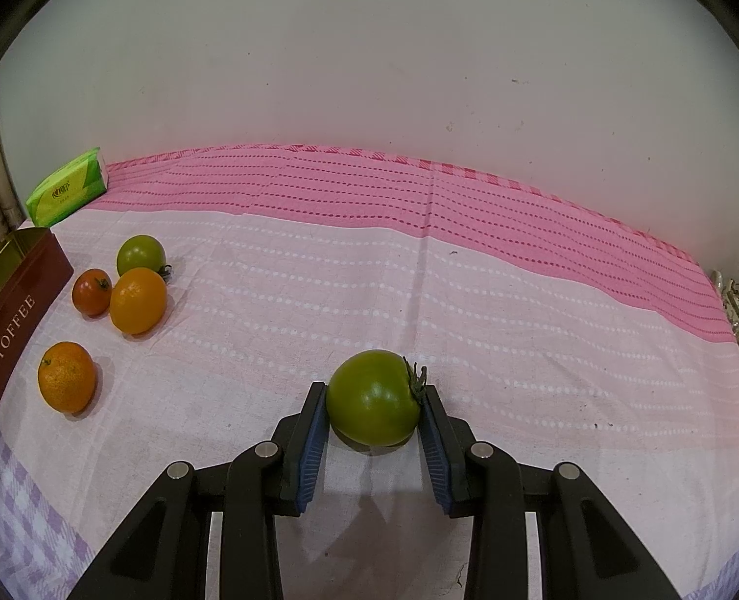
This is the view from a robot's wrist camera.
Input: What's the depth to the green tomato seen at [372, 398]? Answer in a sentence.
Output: It's roughly 9.2 centimeters from the lens.
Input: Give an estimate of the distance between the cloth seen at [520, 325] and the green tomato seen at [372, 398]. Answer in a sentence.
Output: They're about 11.3 centimeters apart.
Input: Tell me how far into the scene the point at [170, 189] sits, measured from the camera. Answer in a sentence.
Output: That's 25.8 centimeters.
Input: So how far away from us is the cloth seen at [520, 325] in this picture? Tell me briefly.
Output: Around 16.1 centimeters.
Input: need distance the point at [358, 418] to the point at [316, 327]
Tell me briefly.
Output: 6.9 centimeters or so.
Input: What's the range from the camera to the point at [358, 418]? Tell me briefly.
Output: Somewhere near 9.1 centimeters.
